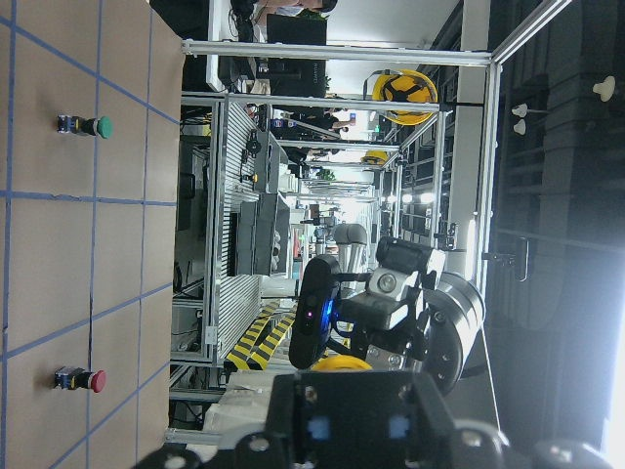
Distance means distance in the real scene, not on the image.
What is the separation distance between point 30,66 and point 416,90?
167.4cm

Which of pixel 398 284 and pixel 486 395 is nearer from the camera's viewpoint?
pixel 398 284

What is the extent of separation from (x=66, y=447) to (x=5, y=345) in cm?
29.3

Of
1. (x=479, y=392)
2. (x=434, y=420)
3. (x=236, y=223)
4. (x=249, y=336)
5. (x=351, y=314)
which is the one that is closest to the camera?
(x=434, y=420)

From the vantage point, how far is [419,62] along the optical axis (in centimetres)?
136.2

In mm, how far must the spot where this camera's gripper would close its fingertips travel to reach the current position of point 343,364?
62

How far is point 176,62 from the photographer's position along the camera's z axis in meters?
1.29

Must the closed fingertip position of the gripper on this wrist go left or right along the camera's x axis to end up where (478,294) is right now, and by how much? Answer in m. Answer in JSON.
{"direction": "right", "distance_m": 0.136}

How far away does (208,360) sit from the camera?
2.02 m

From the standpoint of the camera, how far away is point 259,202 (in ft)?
7.20

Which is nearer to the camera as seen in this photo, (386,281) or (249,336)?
(386,281)

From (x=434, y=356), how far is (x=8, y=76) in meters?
0.69

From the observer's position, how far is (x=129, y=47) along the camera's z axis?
996mm

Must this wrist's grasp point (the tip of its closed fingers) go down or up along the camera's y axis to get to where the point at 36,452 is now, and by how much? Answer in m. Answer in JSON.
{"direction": "down", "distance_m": 0.304}

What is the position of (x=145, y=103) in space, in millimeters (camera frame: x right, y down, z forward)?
(-412, -324, 1101)

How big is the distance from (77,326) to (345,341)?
0.72 m

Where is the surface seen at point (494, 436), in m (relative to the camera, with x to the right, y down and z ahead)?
(0.043, 0.048, 0.108)

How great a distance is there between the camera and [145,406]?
1.21m

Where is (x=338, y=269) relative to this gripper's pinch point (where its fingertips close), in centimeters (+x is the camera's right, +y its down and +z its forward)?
(0.5, -3.3, 17.8)

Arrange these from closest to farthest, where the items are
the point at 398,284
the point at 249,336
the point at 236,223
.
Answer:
the point at 398,284 < the point at 236,223 < the point at 249,336

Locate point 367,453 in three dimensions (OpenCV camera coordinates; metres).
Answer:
(0.012, 0.052, 0.108)

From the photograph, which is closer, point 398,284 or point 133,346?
point 398,284

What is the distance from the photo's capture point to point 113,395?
1.03 metres

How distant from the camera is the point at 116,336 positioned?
3.345 ft

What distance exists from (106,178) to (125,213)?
11.4 cm

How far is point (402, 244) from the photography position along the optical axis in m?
0.24

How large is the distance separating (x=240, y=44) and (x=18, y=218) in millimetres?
874
